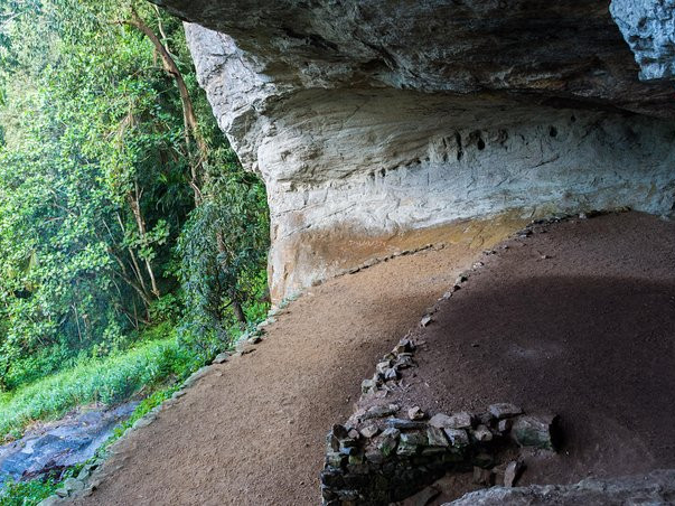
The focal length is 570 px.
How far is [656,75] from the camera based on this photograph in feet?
12.3

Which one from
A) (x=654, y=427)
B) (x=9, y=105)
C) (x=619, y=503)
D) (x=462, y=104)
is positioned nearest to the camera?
(x=619, y=503)

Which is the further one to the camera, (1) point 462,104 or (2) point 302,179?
(2) point 302,179

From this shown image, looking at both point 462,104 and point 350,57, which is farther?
point 462,104

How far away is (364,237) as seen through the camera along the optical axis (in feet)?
32.7

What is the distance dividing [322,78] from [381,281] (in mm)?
2844

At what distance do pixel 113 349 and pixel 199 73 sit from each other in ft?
25.3

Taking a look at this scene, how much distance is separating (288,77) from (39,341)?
39.3 ft

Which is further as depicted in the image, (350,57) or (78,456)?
(78,456)

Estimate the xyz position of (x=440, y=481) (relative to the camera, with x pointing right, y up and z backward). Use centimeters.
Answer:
(62, -138, -346)

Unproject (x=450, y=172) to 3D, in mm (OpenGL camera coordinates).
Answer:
(1855, 1315, -9467)

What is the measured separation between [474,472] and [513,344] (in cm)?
139

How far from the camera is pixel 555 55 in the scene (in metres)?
5.11

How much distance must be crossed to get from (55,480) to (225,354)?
302 cm

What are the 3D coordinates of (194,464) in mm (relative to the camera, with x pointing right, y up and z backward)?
(-1186, -1746, -4704)

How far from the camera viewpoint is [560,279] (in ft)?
19.2

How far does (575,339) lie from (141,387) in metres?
9.10

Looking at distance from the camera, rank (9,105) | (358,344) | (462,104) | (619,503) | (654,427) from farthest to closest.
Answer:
(9,105) > (462,104) > (358,344) > (654,427) > (619,503)

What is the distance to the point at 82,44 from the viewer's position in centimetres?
1181

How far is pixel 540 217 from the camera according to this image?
8.58 m

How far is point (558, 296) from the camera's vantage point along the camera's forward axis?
17.6 feet

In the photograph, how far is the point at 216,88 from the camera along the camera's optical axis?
32.1 ft

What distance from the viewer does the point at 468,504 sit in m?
2.61
